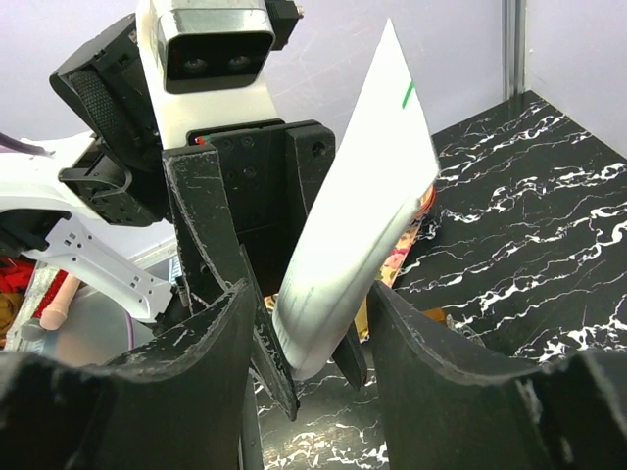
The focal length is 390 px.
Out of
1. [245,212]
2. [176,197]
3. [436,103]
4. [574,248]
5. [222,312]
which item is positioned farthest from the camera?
[436,103]

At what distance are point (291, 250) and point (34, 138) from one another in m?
0.728

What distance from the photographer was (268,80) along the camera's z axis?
2.325ft

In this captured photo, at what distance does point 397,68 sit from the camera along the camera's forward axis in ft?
0.269

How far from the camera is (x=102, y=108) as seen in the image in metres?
0.211

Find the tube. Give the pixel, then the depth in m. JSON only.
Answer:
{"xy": [358, 215], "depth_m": 0.096}

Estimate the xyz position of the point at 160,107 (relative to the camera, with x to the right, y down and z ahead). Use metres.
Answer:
(-0.069, -0.058, 0.167)

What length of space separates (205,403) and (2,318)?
2.152 meters

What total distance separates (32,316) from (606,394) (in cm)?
108.6

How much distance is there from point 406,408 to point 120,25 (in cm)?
22.4

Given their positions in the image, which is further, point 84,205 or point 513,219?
point 513,219

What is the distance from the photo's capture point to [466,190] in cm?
70.2

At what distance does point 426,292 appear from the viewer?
610mm

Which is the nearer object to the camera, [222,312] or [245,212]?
[222,312]

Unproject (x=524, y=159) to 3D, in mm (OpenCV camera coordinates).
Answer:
(379, -147, 696)

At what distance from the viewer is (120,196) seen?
267 mm

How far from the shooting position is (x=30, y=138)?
0.701 metres

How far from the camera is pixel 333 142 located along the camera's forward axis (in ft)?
0.611
